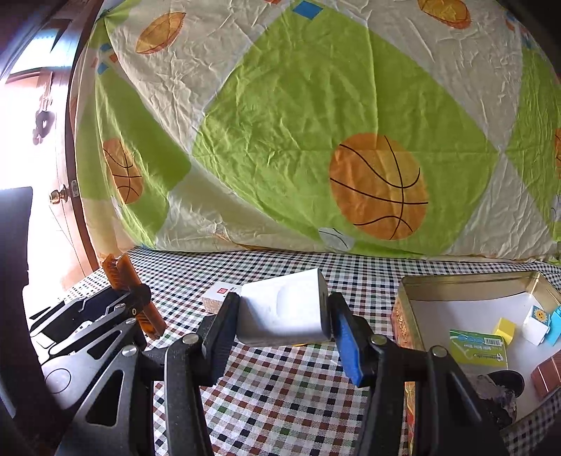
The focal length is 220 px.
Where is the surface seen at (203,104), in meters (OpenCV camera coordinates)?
(-0.130, -0.225, 0.284)

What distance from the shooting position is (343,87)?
23.6 centimetres

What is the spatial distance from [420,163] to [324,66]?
19.7 cm

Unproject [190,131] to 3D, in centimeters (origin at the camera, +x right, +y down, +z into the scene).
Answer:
(-16.1, -19.2, 31.5)

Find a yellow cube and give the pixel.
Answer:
(505, 329)

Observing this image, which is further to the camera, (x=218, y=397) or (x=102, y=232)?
(x=102, y=232)

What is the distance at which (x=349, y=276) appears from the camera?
1.023 ft

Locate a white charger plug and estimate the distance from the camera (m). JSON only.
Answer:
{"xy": [285, 310], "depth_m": 0.102}

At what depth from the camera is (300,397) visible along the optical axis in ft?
0.49

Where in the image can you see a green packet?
(481,348)

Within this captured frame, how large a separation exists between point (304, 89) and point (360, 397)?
0.37m

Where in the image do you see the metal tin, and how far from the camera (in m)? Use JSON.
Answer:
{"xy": [466, 280], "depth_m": 0.197}

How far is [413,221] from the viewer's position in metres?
0.29

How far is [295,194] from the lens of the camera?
0.32 meters

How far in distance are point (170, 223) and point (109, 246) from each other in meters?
0.30

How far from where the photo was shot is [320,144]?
279 millimetres

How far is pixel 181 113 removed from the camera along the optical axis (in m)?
0.30

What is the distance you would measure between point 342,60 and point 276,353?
383 millimetres

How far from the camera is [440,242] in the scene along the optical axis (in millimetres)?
290

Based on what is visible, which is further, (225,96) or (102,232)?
(102,232)

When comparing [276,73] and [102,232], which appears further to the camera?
[102,232]
